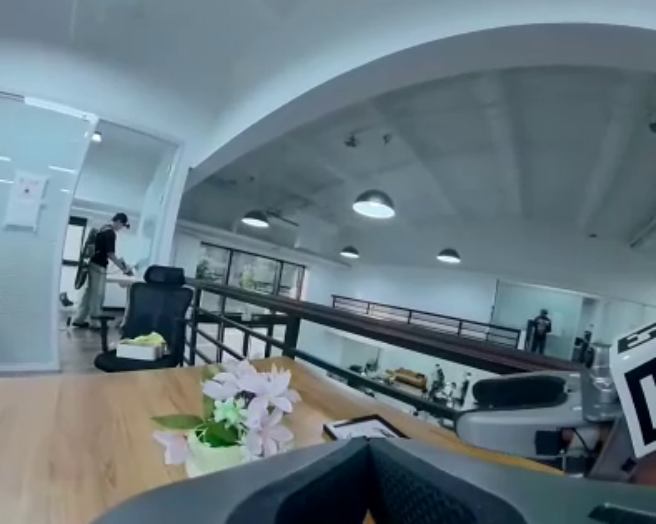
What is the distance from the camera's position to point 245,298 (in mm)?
1489

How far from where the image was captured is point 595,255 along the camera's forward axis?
11.836ft

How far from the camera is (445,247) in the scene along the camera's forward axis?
567.8 cm

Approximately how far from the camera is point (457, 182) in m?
4.108

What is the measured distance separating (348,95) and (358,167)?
10.479 ft

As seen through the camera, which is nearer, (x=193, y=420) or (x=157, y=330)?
(x=193, y=420)

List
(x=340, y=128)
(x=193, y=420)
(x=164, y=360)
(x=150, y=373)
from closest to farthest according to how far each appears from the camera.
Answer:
(x=193, y=420) → (x=150, y=373) → (x=164, y=360) → (x=340, y=128)

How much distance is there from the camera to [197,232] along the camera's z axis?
17.809ft

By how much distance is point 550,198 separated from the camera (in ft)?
11.436

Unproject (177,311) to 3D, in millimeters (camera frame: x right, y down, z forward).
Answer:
(-1219, 354, 1881)

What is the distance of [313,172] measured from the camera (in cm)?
492.0

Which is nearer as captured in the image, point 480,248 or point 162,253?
point 162,253

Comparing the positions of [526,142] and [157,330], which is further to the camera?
[526,142]

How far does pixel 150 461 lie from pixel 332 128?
4.047 metres

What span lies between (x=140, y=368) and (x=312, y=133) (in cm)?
371.3

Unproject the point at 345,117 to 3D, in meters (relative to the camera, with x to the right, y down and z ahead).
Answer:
(0.194, -1.999, 3.351)

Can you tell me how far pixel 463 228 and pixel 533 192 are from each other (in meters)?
2.057

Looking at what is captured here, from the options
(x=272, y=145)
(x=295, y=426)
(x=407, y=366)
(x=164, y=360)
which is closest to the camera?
(x=295, y=426)

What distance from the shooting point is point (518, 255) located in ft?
15.388

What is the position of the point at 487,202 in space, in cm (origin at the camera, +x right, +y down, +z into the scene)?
(302.1, -129.2, 437.0)

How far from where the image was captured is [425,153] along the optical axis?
3.677 metres

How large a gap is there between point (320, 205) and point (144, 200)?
3779 millimetres

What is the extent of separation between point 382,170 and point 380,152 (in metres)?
0.501
